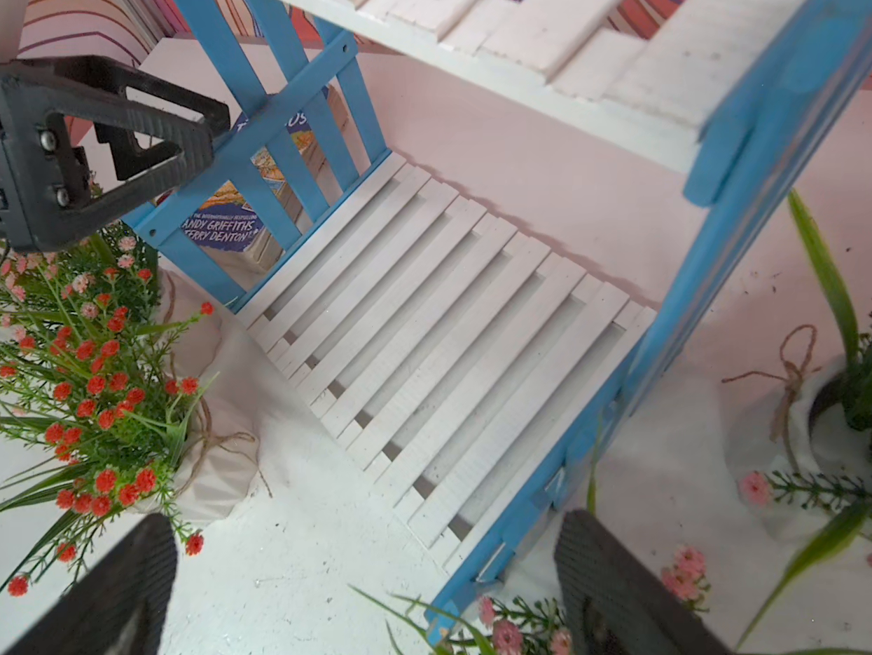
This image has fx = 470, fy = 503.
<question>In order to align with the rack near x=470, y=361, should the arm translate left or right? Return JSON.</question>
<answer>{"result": "right"}</answer>
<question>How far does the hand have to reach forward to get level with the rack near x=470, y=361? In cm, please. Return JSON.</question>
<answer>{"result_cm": 22.6}</answer>
